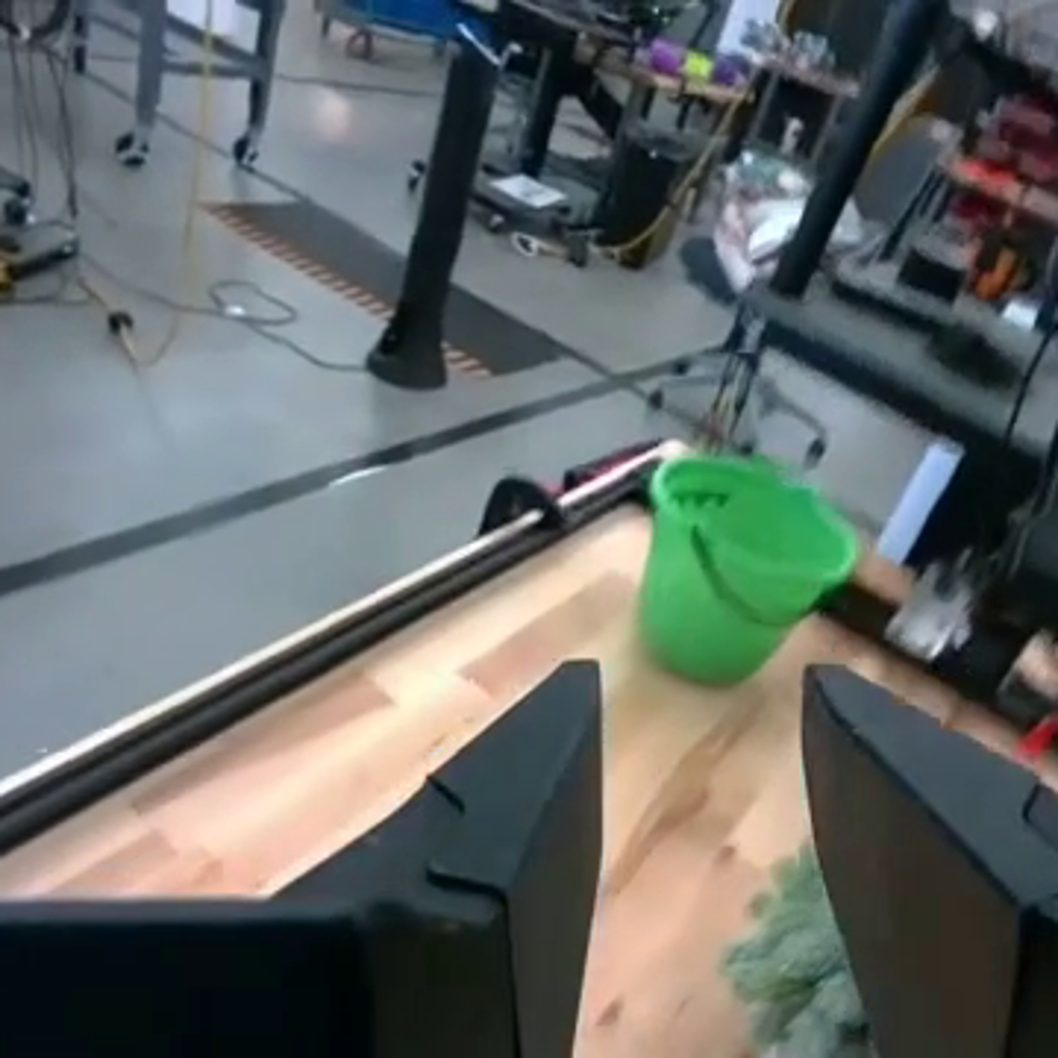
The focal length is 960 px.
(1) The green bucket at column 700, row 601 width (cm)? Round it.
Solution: 14 cm
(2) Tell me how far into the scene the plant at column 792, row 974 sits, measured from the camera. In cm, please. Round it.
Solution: 43 cm
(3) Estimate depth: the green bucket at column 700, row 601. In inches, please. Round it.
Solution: 27 in
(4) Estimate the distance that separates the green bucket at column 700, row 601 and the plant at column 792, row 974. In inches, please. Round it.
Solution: 12 in
